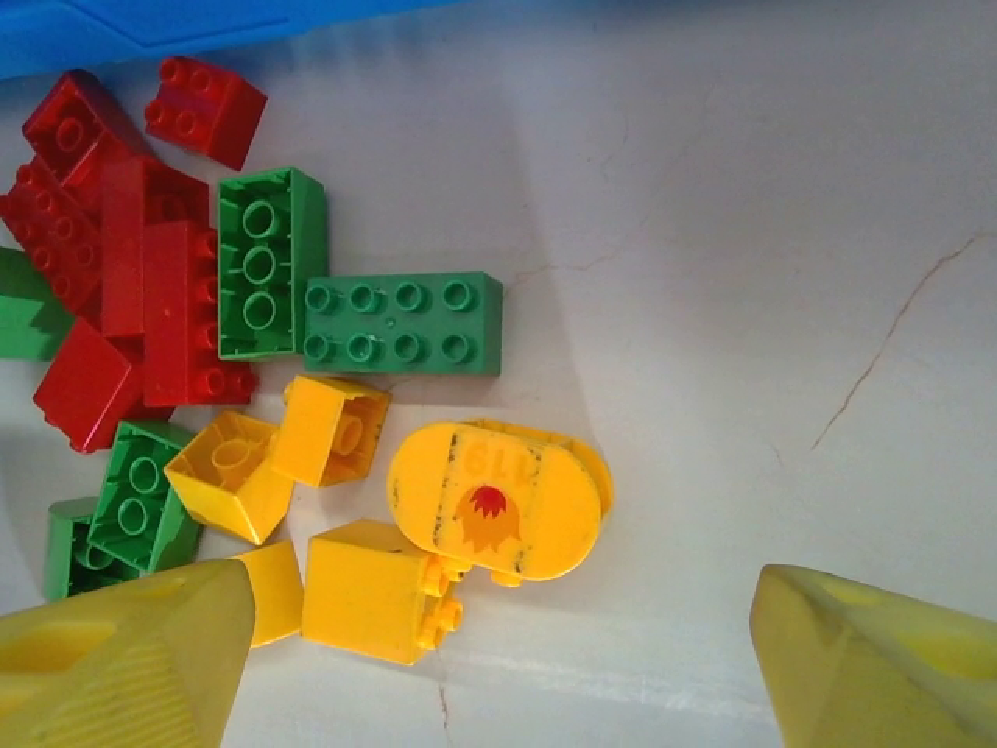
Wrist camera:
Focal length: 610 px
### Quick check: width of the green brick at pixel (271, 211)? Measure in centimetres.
About 3.7 centimetres.

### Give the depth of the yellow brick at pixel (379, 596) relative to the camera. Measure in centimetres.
About 17.9 centimetres.

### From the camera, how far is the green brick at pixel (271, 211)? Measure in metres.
About 0.207 metres.

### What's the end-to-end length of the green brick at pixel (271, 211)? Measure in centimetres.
About 6.3 centimetres.

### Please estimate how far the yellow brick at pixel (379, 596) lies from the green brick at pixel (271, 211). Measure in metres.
About 0.130 metres.

